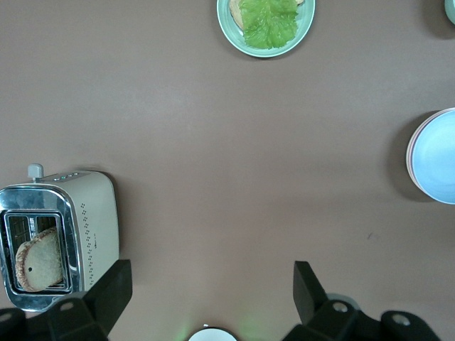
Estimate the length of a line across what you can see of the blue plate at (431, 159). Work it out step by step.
Real size: about 16.6 cm
Edge pixels: (432, 118), (432, 197)
Size in pixels = 197 - 118 = 79 px
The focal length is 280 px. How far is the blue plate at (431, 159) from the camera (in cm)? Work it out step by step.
Distance = focal length * real size / size in pixels = 280 * 16.6 / 79 = 58.8 cm
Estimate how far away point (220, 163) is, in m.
0.631
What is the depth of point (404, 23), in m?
0.567
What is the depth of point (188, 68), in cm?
60.0
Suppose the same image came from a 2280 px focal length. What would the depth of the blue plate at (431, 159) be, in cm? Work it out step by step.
Distance = focal length * real size / size in pixels = 2280 * 16.6 / 79 = 479.1 cm
